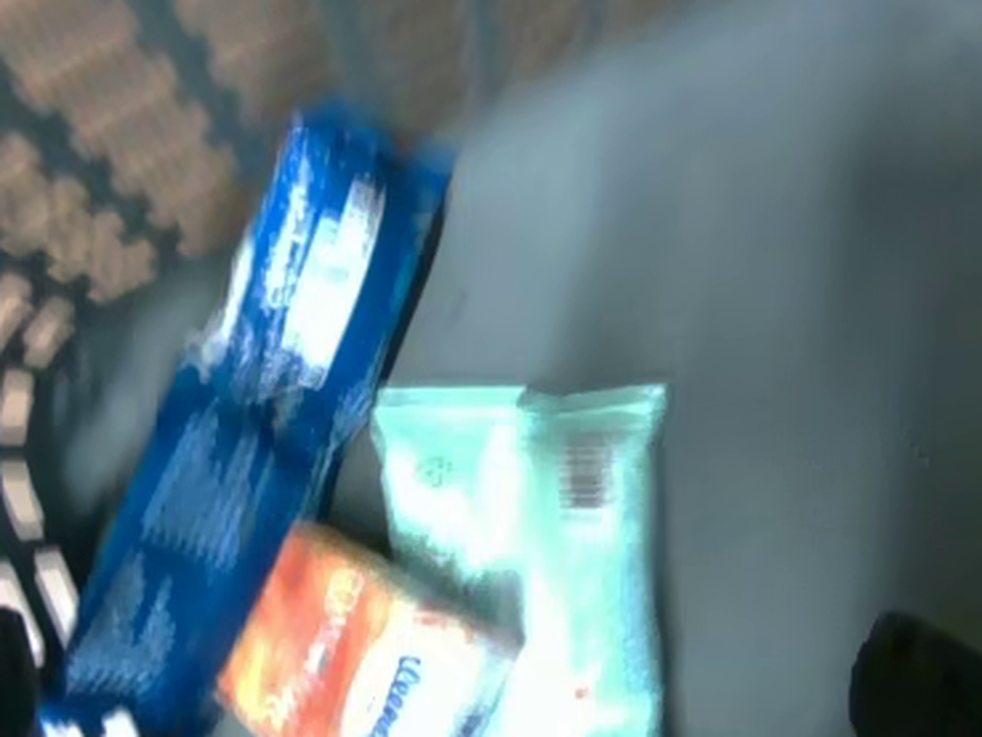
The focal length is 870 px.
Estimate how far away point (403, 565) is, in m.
0.256
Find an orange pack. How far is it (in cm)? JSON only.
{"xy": [363, 679], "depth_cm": 21.4}
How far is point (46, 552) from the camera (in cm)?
25.0
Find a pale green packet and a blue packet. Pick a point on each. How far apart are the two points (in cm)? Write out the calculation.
Pale green packet: at (517, 466), depth: about 24.7 cm
Blue packet: at (267, 400), depth: about 26.0 cm
Offset in the image plane: about 7.6 cm
Depth offset = 26.0 - 24.7 = 1.3 cm
Straight-line distance = sqrt(offset in the image plane^2 + depth offset^2) = sqrt(7.6^2 + 1.3^2) = 7.7 cm
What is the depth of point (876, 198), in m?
0.277
